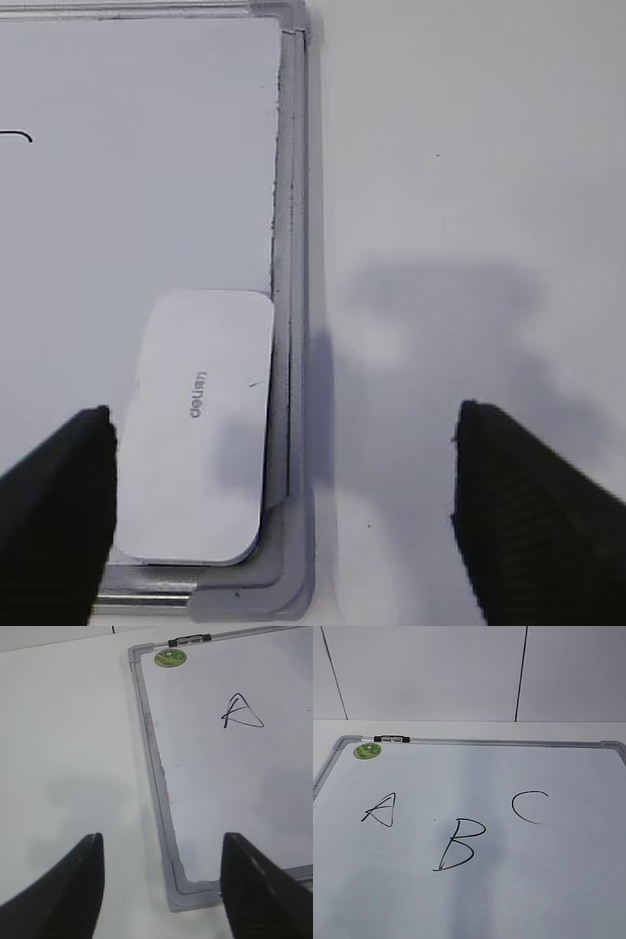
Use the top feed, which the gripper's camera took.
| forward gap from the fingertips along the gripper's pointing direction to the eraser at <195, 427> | 14.0 centimetres |
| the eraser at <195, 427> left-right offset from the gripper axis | 3.4 centimetres to the left |
